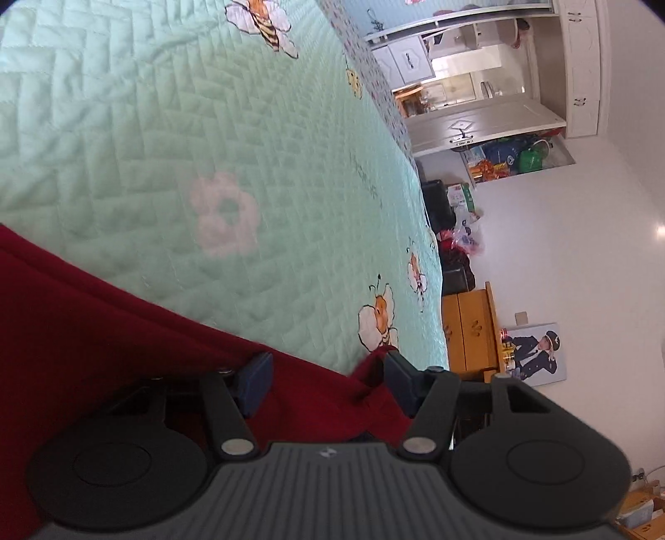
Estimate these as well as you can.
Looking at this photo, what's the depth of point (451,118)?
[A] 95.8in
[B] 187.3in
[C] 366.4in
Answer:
A
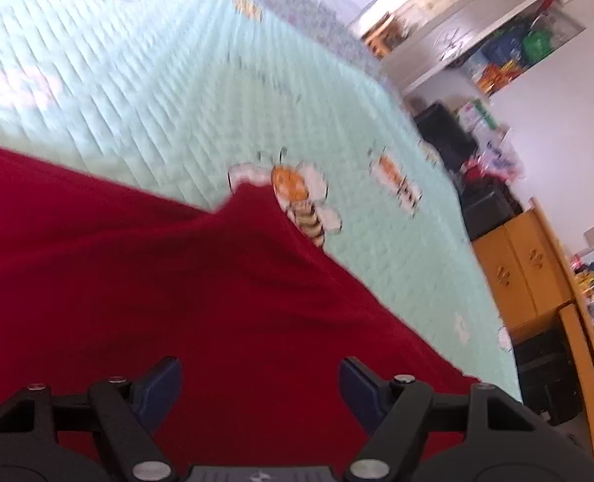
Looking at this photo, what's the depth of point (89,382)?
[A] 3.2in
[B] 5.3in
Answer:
B
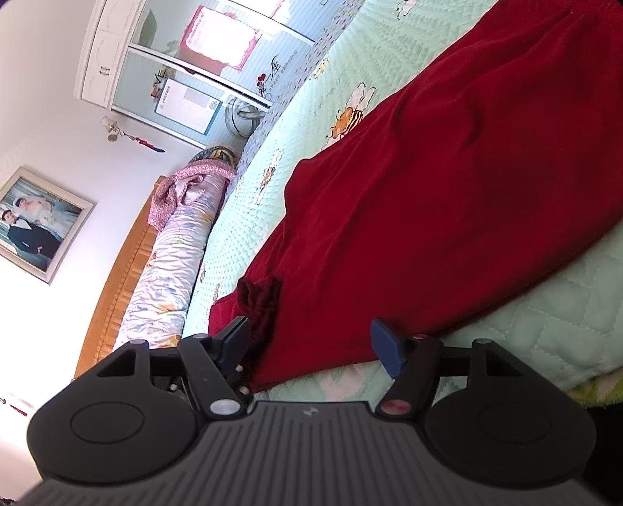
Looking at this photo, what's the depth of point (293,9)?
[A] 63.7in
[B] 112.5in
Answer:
A
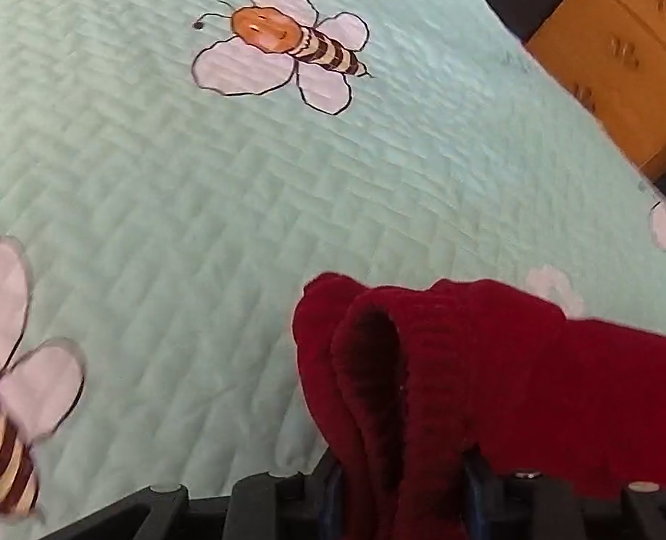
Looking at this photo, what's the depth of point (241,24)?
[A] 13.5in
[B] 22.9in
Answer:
A
